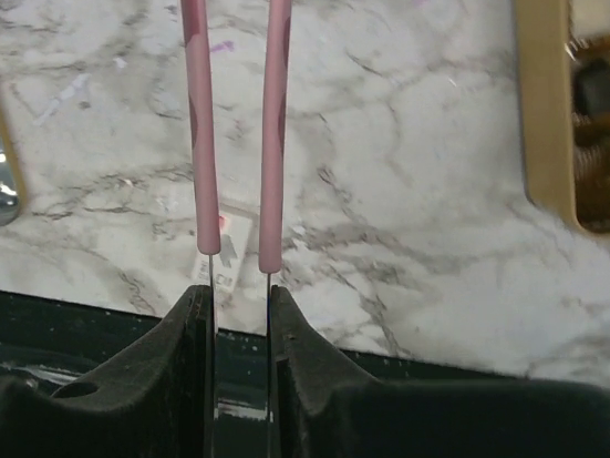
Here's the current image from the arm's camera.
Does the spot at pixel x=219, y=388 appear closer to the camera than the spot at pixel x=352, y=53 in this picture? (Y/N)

N

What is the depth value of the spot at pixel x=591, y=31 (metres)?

0.262

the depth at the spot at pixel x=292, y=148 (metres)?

0.308

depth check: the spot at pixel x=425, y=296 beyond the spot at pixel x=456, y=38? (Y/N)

Y

